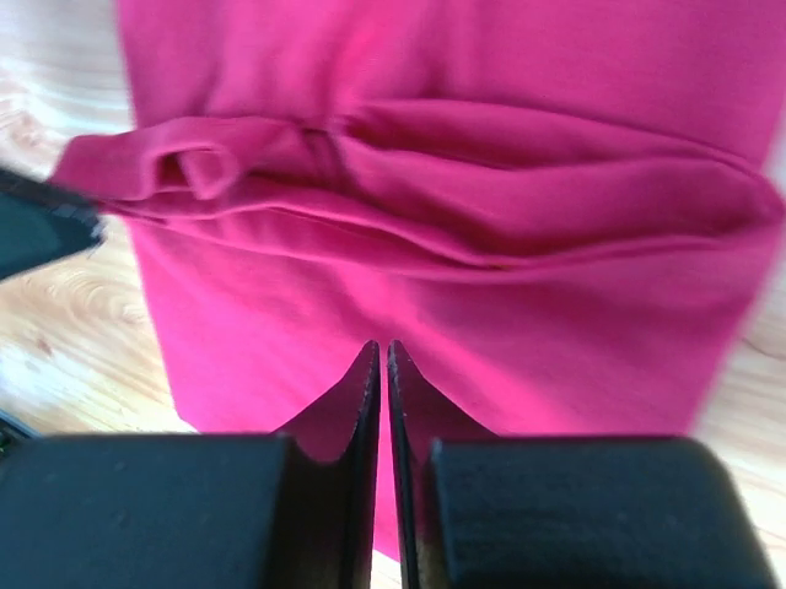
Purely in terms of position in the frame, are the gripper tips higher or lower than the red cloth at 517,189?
In the frame, the gripper tips appear lower than the red cloth at 517,189.
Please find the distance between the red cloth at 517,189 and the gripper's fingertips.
The red cloth at 517,189 sits 6.4 centimetres from the gripper's fingertips.
